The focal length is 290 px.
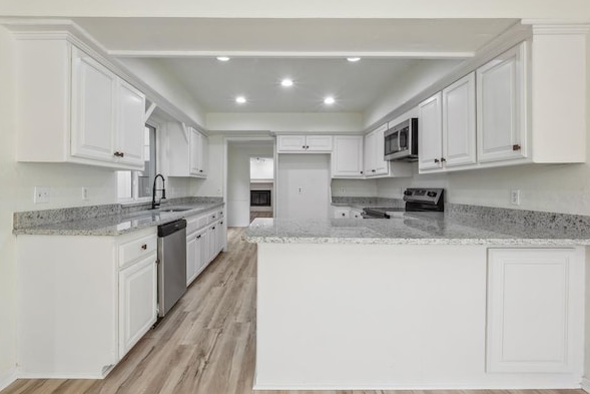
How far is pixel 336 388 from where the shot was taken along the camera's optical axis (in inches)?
68.4

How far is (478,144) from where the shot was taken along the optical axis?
2.17m

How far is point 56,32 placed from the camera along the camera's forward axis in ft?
5.80

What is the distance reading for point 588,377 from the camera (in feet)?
5.75

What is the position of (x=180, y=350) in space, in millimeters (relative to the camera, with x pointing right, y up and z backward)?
(-839, -1121, -2150)

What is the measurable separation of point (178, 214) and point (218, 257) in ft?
7.00

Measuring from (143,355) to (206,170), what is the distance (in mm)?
3468

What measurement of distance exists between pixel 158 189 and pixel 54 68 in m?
2.31

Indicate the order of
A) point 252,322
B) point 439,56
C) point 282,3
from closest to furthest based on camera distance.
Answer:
point 282,3 < point 439,56 < point 252,322

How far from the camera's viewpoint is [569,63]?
171cm

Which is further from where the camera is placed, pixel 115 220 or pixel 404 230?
pixel 115 220

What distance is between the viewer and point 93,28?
178 cm

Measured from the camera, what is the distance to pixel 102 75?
210 centimetres

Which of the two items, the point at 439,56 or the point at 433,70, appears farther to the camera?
the point at 433,70

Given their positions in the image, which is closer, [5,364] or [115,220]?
[5,364]

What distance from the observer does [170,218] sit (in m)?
2.67

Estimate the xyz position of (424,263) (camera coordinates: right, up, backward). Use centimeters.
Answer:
(76, -39, -173)

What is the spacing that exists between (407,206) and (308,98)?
2049mm

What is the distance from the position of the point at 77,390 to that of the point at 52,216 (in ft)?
3.71

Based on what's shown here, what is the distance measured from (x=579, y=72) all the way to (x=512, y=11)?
1.77 ft

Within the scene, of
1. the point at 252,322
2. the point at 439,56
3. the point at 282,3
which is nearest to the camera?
the point at 282,3

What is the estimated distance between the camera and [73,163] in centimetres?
202

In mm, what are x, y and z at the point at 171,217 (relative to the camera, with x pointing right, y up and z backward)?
(-1153, -185, -2716)
